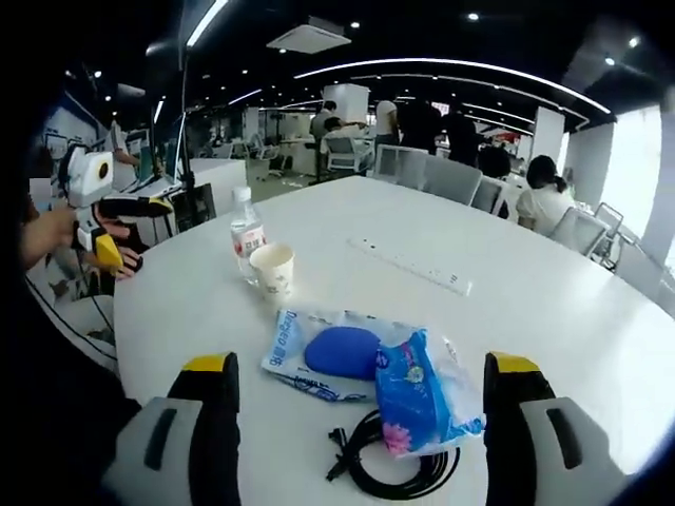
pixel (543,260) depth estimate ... 54.0 cm
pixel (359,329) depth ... 30.6 cm
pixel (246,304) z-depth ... 35.1 cm
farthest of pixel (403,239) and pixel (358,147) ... pixel (358,147)
